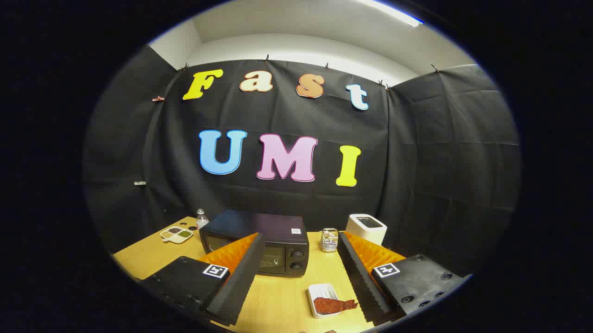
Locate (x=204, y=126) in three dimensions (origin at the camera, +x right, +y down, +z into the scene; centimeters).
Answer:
(-62.6, -34.3, 79.5)

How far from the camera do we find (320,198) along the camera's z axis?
95.8cm

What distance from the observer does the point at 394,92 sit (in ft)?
3.33

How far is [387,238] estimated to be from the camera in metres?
0.98

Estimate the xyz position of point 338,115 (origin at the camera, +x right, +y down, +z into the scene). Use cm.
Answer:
(26.7, -46.7, 98.4)

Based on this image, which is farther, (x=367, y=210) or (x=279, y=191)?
(x=367, y=210)

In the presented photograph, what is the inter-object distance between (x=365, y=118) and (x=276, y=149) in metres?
0.74

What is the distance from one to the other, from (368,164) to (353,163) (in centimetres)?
13.1

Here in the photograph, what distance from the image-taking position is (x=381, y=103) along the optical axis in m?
1.06

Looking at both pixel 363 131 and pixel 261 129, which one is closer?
pixel 261 129

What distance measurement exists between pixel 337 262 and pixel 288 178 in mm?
603

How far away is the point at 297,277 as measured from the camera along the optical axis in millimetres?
397

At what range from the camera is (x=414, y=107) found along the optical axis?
869mm

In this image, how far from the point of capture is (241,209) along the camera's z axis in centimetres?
86.0

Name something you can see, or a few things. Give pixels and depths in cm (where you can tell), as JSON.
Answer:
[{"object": "small clear bottle", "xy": [202, 218]}, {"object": "white toaster", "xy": [366, 228], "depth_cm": 51.5}, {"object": "table", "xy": [278, 305]}, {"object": "glass jar", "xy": [329, 239]}, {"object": "divided white dish", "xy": [176, 234]}, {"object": "black toaster oven", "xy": [272, 229], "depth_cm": 43.8}]

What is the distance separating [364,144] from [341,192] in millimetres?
442

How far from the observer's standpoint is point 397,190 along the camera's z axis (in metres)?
1.00
